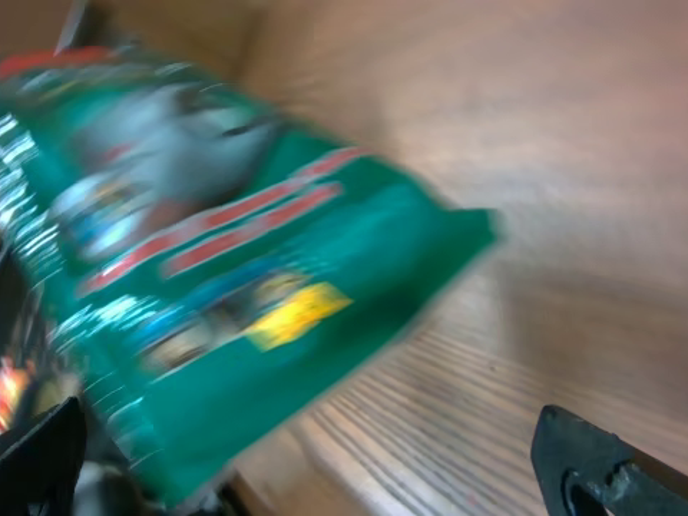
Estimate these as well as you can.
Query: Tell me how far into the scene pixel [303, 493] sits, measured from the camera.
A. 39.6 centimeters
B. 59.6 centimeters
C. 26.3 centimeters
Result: A
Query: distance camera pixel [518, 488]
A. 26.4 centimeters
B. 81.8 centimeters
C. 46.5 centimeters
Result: A
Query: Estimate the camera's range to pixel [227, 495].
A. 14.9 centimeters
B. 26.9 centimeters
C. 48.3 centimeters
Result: C
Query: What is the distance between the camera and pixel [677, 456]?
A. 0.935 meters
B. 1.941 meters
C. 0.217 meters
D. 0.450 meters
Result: C
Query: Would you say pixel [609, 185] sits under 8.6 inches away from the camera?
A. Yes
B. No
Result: B
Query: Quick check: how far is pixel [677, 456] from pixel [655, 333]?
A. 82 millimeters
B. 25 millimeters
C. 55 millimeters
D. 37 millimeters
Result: C
